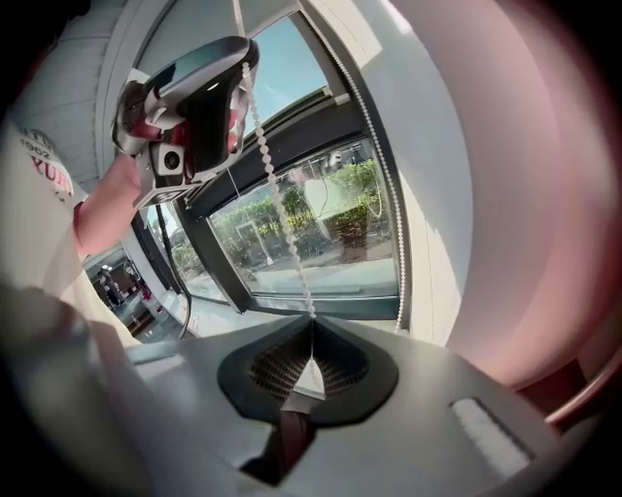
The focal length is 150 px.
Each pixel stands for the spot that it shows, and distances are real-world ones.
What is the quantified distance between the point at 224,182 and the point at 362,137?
1.557 ft

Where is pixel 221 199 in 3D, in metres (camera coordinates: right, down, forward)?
(-0.377, -0.183, 0.509)

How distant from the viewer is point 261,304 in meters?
0.772

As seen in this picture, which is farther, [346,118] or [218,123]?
[346,118]

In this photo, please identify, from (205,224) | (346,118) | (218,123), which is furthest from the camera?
(205,224)

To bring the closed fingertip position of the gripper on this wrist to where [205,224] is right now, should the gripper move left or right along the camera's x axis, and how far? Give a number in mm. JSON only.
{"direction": "left", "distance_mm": 594}

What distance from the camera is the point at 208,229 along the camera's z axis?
698 mm

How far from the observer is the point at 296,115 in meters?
0.293

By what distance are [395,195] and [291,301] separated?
2.098ft

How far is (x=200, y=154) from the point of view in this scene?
0.116 metres

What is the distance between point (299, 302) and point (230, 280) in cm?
44.6

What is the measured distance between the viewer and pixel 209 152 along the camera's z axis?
0.116 metres

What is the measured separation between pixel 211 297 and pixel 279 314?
851 mm

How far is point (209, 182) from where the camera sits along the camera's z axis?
0.476 m

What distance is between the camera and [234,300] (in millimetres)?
785

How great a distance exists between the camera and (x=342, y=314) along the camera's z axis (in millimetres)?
527

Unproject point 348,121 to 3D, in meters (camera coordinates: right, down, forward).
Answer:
(0.075, -0.287, 0.275)

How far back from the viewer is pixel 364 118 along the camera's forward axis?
0.249m

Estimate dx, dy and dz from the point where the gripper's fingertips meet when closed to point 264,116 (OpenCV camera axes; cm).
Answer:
(-13.9, -42.0, 21.9)

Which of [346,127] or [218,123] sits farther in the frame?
[346,127]

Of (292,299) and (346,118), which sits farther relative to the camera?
(292,299)

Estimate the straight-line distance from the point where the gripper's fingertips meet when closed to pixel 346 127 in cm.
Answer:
38.2

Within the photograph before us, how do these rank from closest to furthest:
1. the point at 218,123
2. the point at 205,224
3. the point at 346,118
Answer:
the point at 218,123 → the point at 346,118 → the point at 205,224

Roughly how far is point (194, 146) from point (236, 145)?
4.9 centimetres

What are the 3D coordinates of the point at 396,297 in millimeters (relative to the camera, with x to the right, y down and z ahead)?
(286, 186, 470)

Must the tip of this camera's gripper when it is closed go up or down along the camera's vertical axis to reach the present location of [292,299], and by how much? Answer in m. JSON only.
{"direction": "down", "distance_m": 0.220}

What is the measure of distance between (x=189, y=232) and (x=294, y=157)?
69.0 centimetres
